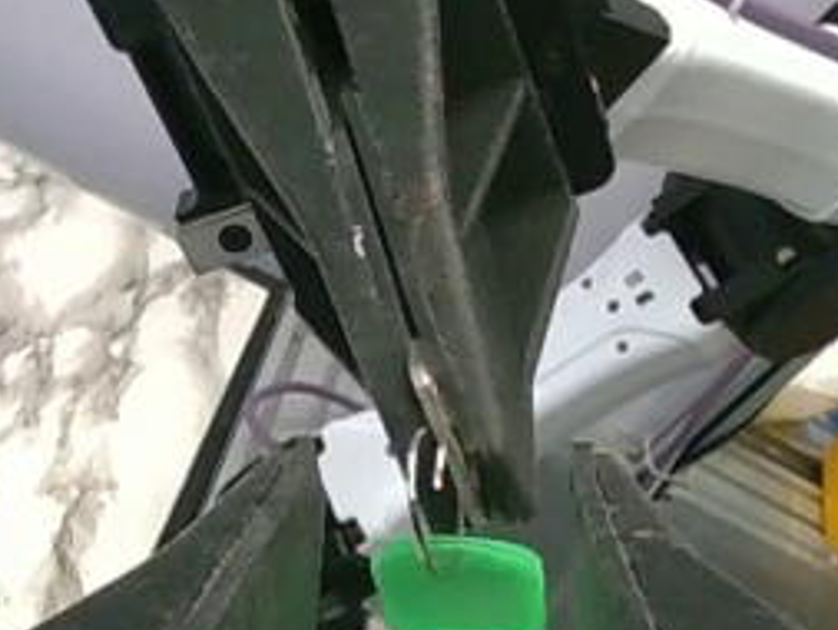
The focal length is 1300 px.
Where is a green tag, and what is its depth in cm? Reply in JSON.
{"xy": [478, 601], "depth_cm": 15.9}
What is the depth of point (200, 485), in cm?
75.3
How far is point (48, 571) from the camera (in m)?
0.668
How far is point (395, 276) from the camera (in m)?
0.170
